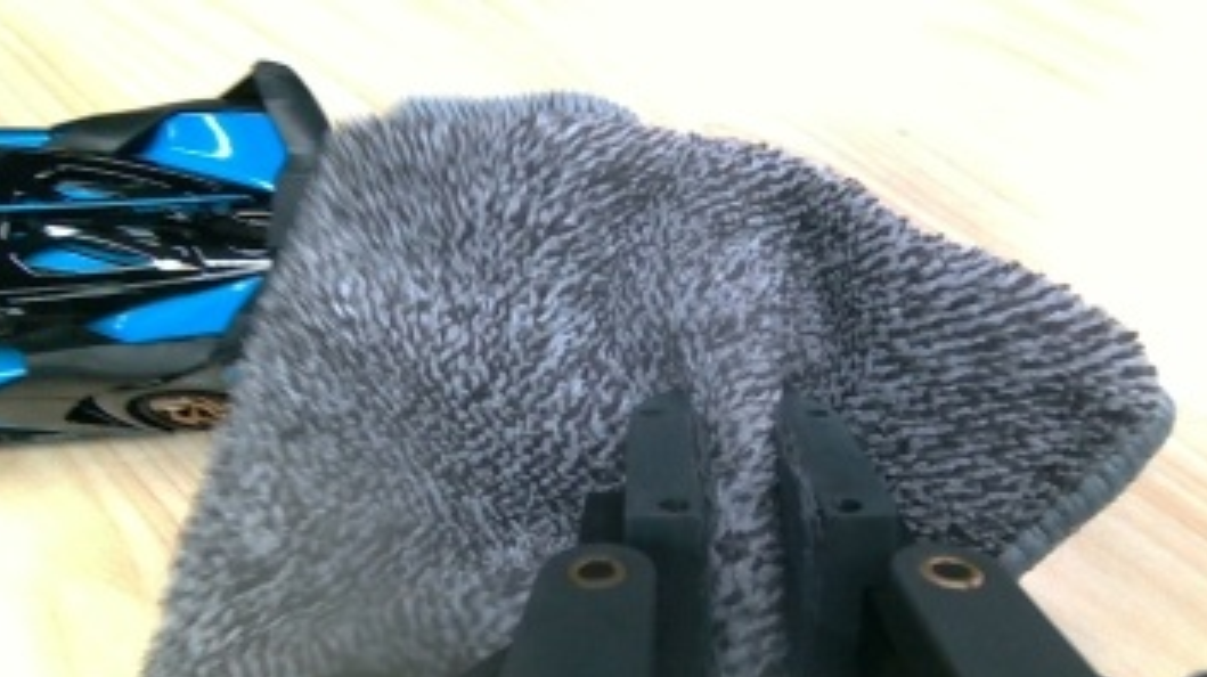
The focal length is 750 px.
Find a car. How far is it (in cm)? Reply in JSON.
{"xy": [117, 213], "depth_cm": 14.0}
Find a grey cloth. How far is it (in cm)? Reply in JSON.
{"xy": [555, 261], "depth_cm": 13.0}
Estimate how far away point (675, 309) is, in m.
0.126
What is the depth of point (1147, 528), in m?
0.155
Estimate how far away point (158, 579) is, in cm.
14.4
